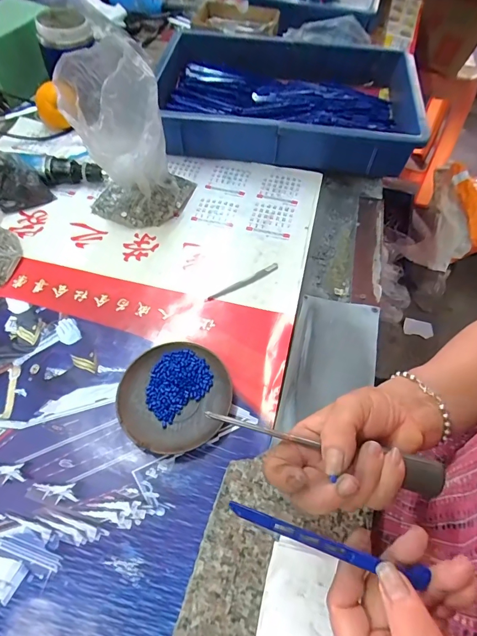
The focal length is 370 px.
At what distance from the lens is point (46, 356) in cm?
41.9

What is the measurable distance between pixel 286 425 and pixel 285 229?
282mm

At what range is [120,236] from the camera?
517 mm

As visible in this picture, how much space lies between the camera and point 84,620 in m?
0.298

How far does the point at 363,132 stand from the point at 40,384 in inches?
21.22

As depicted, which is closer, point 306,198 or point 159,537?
point 159,537

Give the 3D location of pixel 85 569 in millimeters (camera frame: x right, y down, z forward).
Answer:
(-129, 213, 315)

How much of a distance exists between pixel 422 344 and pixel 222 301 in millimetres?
986

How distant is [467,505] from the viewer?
10.91 inches

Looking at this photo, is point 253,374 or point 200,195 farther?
point 200,195

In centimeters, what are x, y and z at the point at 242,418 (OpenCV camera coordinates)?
(0.4, 10.4, 38.7)

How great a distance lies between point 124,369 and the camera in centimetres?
41.4

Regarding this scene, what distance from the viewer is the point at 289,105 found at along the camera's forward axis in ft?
2.078

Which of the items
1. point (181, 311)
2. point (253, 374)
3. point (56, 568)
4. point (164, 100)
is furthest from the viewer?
point (164, 100)

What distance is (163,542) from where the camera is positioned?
12.86 inches

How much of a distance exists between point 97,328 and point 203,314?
12.6cm

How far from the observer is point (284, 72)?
0.793 m

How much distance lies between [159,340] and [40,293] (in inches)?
6.59

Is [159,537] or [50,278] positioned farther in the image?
[50,278]

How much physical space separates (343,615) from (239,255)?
39.3 centimetres

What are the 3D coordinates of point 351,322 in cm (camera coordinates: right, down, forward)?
(13.5, 0.5, 44.3)

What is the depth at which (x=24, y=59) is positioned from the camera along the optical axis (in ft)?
2.189

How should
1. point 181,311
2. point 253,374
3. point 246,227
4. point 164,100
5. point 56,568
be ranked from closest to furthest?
point 56,568, point 253,374, point 181,311, point 246,227, point 164,100
